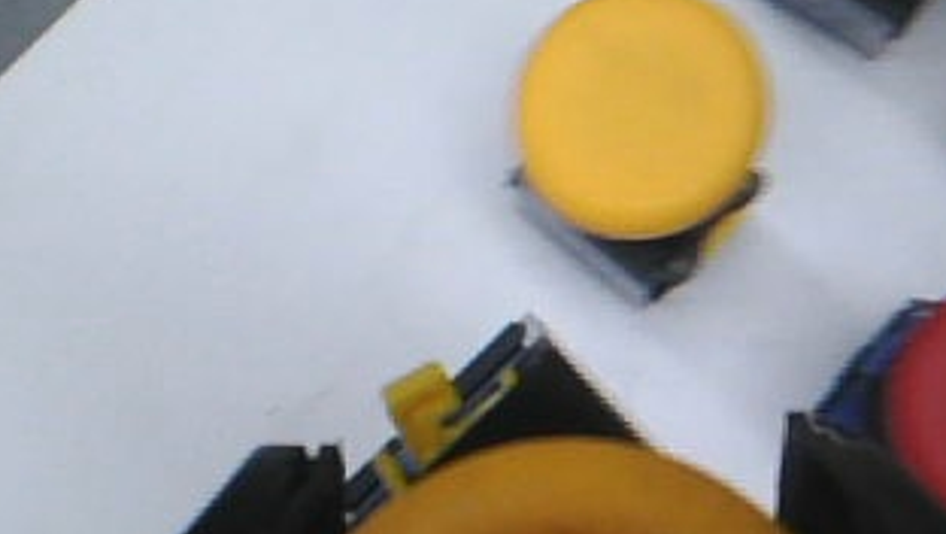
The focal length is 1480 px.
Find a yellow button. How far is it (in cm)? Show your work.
Location: (644, 89)
Endpoints: (519, 112), (765, 112)
Span in the image = 765 - 519 = 246 px
Physical span ~ 3.6 cm
Depth = focal length * physical span / span in the image = 1480 * 3.6 / 246 = 21.7 cm
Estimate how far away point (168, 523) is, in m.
0.280
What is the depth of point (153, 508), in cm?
28.1
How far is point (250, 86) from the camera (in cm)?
29.6
